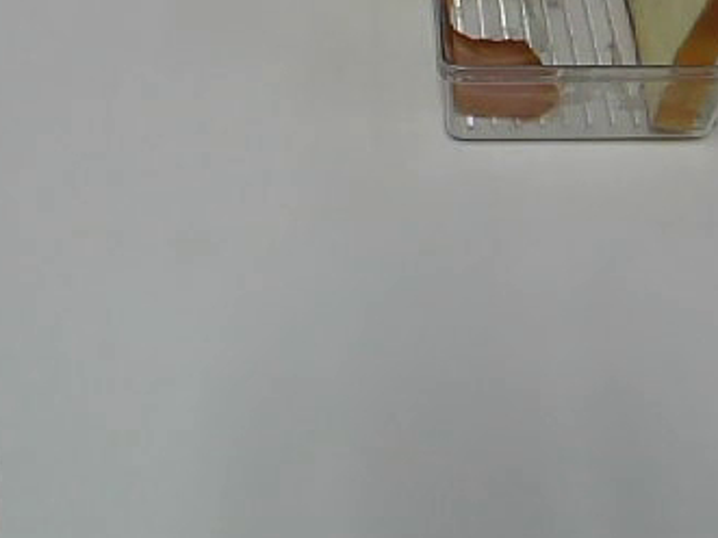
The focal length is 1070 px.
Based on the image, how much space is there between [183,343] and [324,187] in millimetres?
93

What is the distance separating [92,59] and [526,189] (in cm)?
21.0

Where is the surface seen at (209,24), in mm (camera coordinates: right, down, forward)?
(-72, -118, 514)

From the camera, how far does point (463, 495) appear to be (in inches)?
14.75

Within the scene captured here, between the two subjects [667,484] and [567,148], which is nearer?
[667,484]

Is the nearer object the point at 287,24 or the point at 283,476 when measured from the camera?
the point at 283,476

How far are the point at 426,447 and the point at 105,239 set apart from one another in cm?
15.6

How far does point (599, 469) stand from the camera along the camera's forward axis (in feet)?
1.250

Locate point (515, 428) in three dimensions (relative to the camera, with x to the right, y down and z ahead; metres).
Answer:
(0.056, 0.057, 0.390)

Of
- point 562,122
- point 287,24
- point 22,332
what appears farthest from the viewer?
point 287,24

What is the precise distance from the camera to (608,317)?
0.419 m

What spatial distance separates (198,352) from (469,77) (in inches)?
6.30

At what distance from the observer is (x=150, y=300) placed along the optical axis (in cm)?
42.1

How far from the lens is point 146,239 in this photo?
1.437 feet

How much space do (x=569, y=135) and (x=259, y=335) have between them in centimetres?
16.8

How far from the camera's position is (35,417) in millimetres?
391

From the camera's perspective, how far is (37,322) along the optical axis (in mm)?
414

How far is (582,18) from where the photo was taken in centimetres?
52.2

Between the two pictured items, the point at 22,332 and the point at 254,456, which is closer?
the point at 254,456

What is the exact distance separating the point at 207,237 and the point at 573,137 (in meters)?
0.168

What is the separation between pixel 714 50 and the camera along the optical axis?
17.17 inches

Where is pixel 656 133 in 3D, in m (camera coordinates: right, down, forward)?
(0.134, -0.061, 0.472)

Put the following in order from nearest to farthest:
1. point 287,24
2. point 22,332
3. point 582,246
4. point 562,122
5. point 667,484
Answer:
point 667,484 < point 22,332 < point 582,246 < point 562,122 < point 287,24
